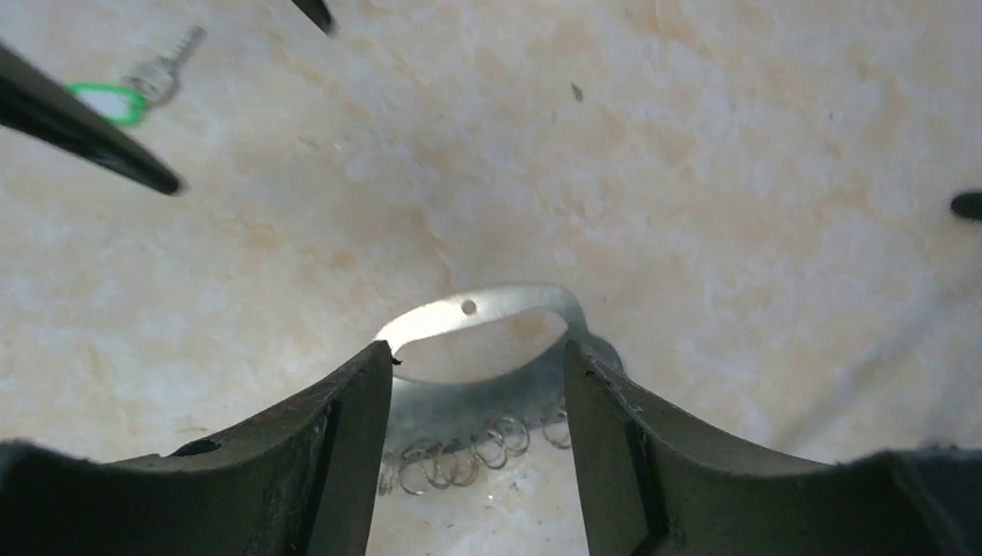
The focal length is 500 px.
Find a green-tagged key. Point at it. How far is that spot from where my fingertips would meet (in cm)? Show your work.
Where the fingertips would meet: at (477, 350), depth ≈ 14.9 cm
Green-tagged key: at (117, 103), depth ≈ 28.7 cm
Forward = object depth − fingertip depth = 28.7 − 14.9 = 13.8 cm
Right of the fingertips ≈ -21.3 cm
Down from the fingertips ≈ -12.3 cm
Straight-line distance = √(forward² + right² + down²) = √(13.8² + (-21.3)² + (-12.3)²) = 28.2 cm
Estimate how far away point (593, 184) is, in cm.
29.8
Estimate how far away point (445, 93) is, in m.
0.299
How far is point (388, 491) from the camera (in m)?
0.275
